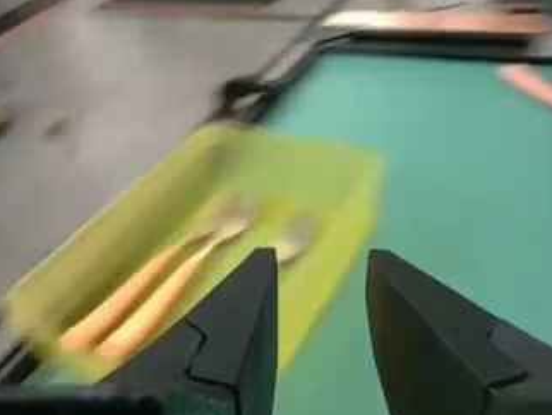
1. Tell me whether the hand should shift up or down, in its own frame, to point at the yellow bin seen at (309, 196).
down
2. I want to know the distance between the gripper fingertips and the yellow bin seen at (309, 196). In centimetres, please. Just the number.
40
